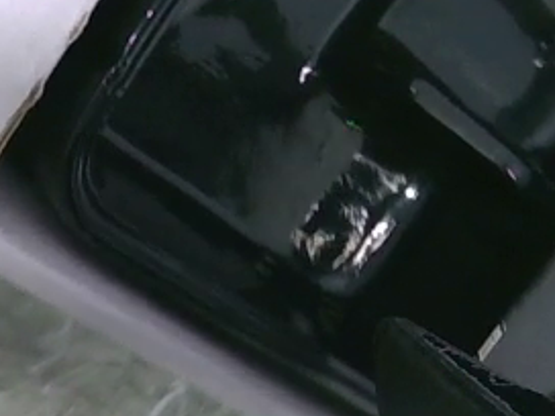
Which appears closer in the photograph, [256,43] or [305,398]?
[305,398]

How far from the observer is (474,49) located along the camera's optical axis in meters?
0.186

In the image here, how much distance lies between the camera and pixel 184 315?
0.460ft

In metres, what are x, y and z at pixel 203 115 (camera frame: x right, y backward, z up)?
(-0.017, -0.178, 0.021)

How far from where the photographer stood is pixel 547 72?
192 millimetres

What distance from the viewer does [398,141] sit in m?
0.192

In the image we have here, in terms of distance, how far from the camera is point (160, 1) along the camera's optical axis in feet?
0.409

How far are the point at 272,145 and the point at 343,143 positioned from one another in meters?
0.018

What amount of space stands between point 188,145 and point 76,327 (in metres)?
0.056

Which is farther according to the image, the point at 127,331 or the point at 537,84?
the point at 537,84

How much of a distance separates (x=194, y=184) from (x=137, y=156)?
1.5 centimetres

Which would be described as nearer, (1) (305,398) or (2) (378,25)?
(1) (305,398)

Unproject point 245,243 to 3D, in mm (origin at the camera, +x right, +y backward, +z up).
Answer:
(-8, -189, -8)

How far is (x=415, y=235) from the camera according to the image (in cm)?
19.8

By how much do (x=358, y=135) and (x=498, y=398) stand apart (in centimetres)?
9.7

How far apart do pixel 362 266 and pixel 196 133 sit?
0.053 metres

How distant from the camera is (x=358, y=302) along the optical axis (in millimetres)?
197

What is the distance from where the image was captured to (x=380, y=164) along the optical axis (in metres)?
0.196

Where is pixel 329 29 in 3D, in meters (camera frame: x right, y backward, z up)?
(0.011, -0.183, 0.040)

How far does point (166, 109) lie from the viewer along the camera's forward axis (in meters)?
0.175
